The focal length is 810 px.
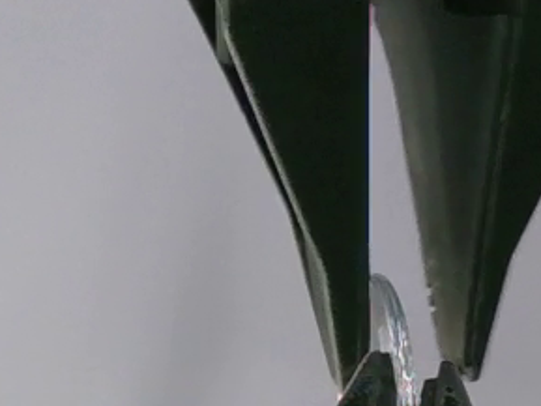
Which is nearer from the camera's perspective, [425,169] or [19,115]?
[425,169]

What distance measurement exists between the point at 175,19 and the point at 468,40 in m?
0.59

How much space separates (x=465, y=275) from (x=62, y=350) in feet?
2.04

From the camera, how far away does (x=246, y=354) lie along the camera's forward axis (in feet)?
2.36

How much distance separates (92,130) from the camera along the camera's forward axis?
74.3cm

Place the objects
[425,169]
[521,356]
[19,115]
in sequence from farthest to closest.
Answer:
1. [19,115]
2. [521,356]
3. [425,169]

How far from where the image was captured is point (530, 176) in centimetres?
15.9

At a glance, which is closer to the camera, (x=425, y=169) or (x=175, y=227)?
(x=425, y=169)

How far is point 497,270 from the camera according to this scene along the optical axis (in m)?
0.17

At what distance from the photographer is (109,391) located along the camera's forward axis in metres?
0.74

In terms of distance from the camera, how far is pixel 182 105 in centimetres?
73.3

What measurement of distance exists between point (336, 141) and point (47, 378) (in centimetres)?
64.9

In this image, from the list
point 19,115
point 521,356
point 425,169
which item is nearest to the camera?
point 425,169

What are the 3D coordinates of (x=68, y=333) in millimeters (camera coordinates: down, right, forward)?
(115, -168, 742)

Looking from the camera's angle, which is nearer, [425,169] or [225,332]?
[425,169]

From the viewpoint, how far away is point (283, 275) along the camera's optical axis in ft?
2.35

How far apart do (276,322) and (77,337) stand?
0.559ft

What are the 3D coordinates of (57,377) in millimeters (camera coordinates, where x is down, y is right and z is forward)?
(152, -179, 742)

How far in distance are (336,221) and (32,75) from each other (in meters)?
0.64

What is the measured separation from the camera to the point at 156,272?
734 mm

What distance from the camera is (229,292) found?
724 millimetres

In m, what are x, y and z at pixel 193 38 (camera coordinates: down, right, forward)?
(-0.138, -0.060, 0.733)

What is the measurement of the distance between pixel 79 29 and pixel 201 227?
0.635ft
